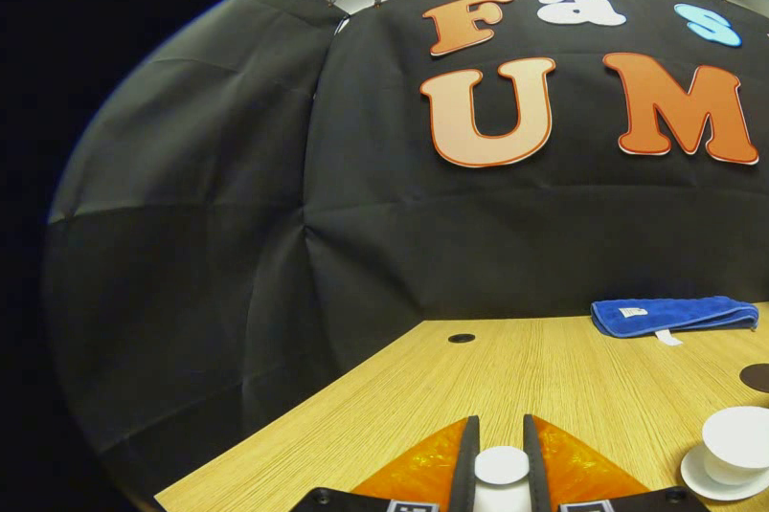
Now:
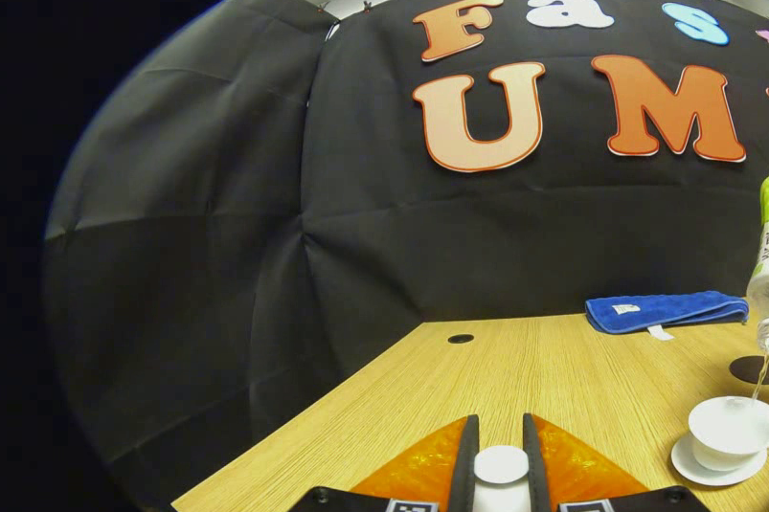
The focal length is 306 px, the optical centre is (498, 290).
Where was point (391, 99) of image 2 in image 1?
[398, 92]
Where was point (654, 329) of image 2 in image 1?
[662, 334]
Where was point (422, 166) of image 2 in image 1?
[428, 160]
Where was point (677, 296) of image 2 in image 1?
[685, 300]
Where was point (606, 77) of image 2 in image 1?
[618, 75]
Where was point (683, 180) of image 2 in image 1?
[694, 181]
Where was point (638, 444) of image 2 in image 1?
[644, 454]
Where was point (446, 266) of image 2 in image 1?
[449, 263]
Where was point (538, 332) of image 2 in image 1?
[542, 333]
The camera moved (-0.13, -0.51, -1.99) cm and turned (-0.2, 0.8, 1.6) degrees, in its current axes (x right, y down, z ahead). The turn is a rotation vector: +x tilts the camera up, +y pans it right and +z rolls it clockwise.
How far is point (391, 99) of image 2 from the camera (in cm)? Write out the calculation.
In image 1: (398, 92)
Lens distortion: too large to triangulate
Estimated depth ≈ 60.1 cm
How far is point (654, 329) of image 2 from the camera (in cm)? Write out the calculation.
In image 1: (662, 334)
Lens distortion: too large to triangulate
Estimated depth ≈ 55.5 cm
